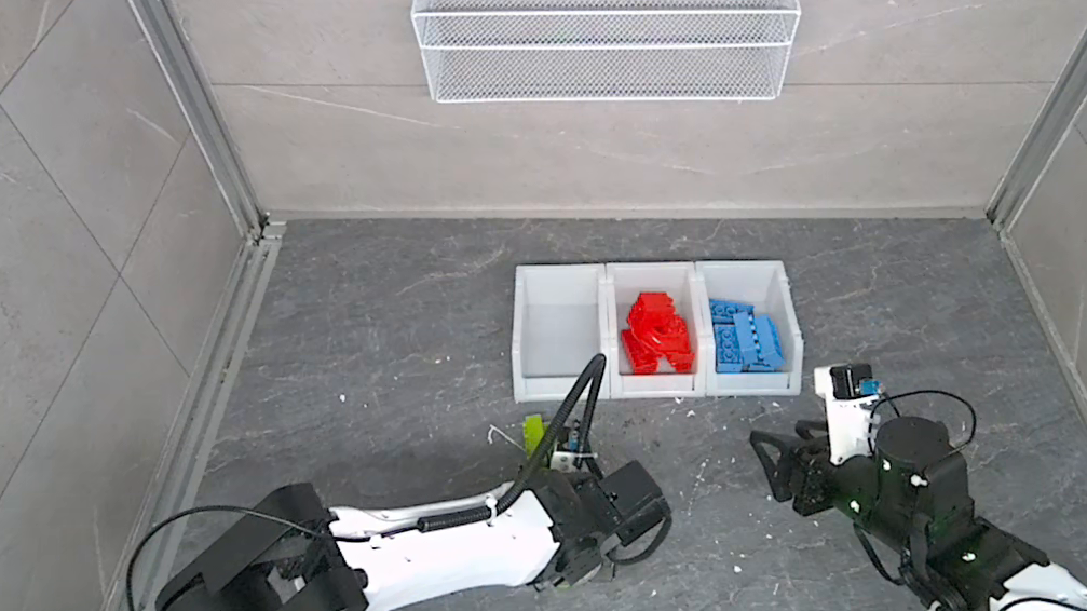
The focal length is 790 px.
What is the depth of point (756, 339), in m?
1.02
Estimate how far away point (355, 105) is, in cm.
110.4
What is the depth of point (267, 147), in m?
1.17
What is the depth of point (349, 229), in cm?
122.4
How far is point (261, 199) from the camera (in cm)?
124.8
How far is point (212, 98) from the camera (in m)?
1.10
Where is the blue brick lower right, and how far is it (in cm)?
(748, 341), 101.3 cm
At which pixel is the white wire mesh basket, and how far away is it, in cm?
(712, 37), 90.3 cm
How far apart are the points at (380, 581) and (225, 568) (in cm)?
9.2
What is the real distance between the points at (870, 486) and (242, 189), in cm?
98.3
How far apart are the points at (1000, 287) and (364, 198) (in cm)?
97.4
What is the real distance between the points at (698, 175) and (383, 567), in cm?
86.2
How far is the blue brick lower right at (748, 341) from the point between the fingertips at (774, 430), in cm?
18.9
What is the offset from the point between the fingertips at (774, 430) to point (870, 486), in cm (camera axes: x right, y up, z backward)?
5.7, -2.7, 12.9
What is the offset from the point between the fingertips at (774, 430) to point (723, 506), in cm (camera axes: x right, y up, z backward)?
-3.9, -10.7, -9.0
